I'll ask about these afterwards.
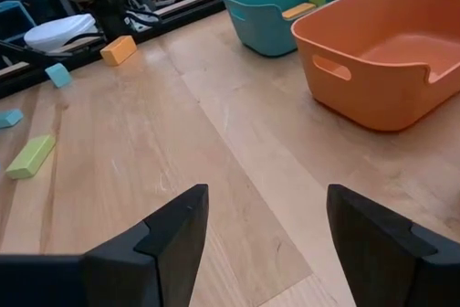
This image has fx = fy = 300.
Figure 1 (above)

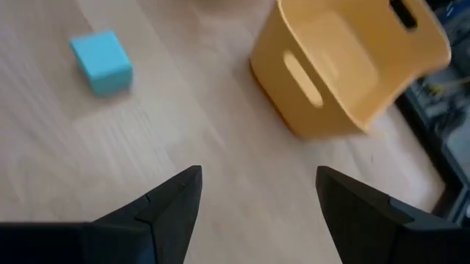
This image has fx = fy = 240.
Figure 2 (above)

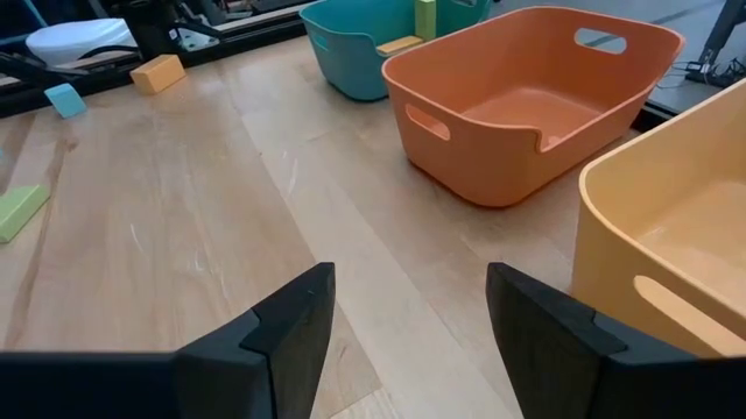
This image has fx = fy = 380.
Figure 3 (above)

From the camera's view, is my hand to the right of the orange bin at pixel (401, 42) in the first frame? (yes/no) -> No
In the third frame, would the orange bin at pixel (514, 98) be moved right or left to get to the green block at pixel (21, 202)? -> left
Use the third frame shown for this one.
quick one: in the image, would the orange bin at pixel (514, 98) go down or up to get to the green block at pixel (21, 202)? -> down
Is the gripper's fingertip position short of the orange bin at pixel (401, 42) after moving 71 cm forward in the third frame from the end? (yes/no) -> No
